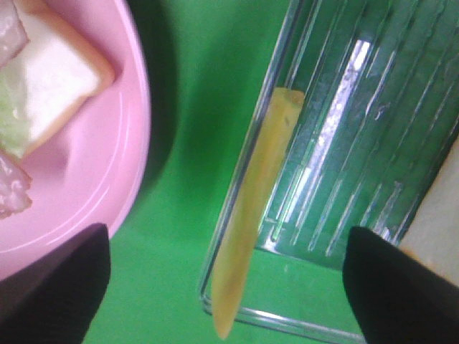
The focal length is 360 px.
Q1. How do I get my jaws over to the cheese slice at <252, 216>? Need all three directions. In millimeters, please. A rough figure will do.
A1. right: 7 millimetres / up: 15 millimetres / back: 2 millimetres

